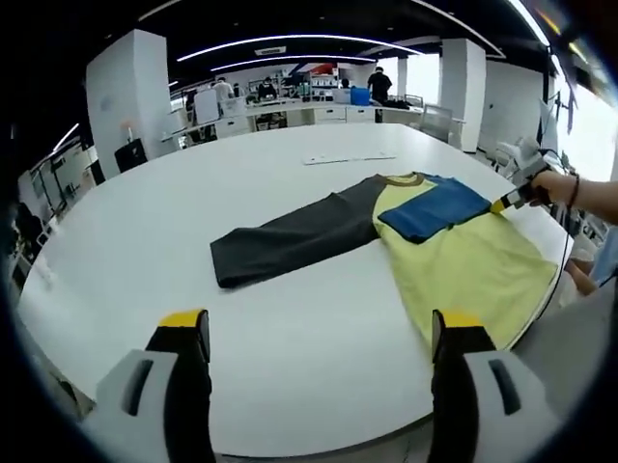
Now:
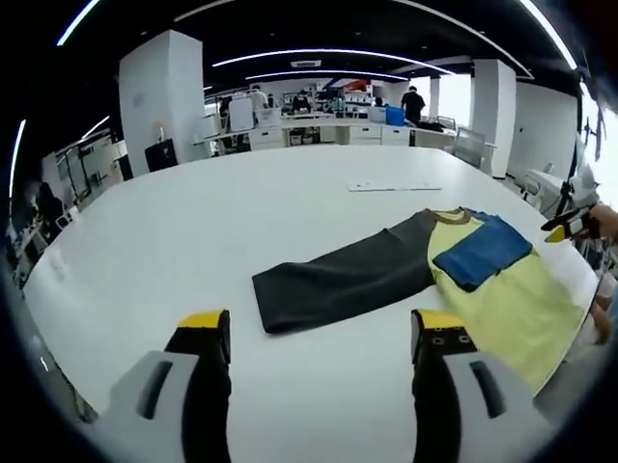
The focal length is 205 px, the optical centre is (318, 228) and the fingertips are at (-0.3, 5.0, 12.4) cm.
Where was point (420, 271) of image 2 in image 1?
[364, 226]
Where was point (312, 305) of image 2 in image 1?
[263, 261]
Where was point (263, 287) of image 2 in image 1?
[219, 251]
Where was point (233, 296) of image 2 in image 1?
[194, 263]
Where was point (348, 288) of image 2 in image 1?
[296, 245]
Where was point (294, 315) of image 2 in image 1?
[247, 270]
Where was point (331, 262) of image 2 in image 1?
[281, 225]
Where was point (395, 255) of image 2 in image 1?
[341, 214]
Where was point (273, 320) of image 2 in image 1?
[227, 275]
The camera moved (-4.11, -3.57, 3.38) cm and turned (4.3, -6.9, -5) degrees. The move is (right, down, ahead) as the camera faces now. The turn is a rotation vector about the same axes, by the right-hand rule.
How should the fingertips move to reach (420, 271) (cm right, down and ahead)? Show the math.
Same point in image 1: (364, 226)
Lens distortion: too large to triangulate
Estimated depth ≈ 27.1 cm
Right of the camera ≈ 15.2 cm
Down from the camera ≈ 6.4 cm
From the fingertips = (right, down, depth) − fingertips = (15.2, 6.4, 27.1) − (-0.3, 5.0, 12.4) = (15.5, 1.4, 14.7) cm
Between the fingers? no
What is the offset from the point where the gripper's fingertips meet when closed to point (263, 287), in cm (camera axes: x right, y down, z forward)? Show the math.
Same point in image 1: (219, 251)
Lens distortion: too large to triangulate
Estimated depth ≈ 26.1 cm
Right of the camera ≈ -7.4 cm
Down from the camera ≈ 8.1 cm
From the fingertips = (right, down, depth) − fingertips = (-7.4, 8.1, 26.1) − (-0.3, 5.0, 12.4) = (-7.1, 3.1, 13.7) cm
Between the fingers? no
